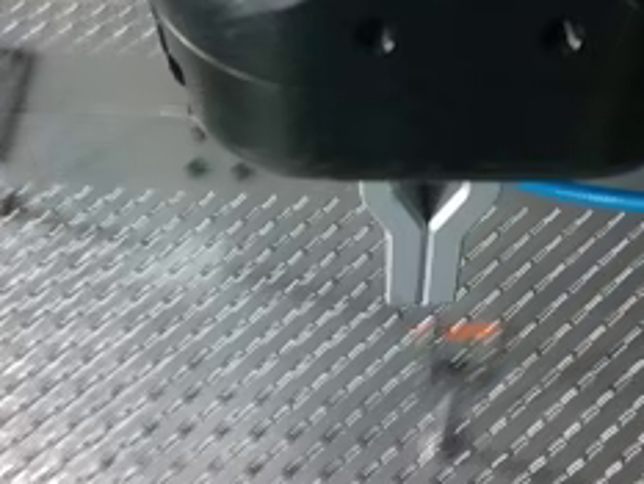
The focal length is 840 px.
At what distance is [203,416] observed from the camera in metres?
0.475

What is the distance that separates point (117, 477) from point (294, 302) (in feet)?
0.451

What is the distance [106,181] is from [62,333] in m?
0.107

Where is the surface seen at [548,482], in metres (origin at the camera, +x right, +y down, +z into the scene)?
(0.121, 0.128, 0.447)

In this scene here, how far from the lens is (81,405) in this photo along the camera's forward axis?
48.3 centimetres

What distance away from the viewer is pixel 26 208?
548 mm

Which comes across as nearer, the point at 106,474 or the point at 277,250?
the point at 106,474

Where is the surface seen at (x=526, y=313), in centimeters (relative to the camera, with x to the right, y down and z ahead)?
(12.1, 4.3, 49.4)

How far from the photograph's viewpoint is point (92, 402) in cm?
48.3

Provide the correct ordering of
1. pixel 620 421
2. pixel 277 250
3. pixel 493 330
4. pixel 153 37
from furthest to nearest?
pixel 153 37, pixel 277 250, pixel 493 330, pixel 620 421

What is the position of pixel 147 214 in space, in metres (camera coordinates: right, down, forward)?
(-0.111, -0.018, 0.541)

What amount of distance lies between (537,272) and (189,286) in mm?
212

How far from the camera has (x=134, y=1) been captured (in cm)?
63.2

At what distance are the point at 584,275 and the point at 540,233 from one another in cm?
3.7

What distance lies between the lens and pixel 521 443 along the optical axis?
0.458 m

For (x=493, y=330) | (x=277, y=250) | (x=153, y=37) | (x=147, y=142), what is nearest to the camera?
(x=493, y=330)

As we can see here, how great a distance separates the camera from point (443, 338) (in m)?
0.489

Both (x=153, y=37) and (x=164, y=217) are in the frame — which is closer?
(x=164, y=217)

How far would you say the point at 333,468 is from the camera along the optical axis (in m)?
0.458

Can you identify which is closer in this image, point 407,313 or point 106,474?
point 106,474

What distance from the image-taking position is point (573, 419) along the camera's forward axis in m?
0.463

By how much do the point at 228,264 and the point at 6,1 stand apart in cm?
28.6

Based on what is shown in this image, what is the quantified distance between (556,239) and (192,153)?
24.4 centimetres
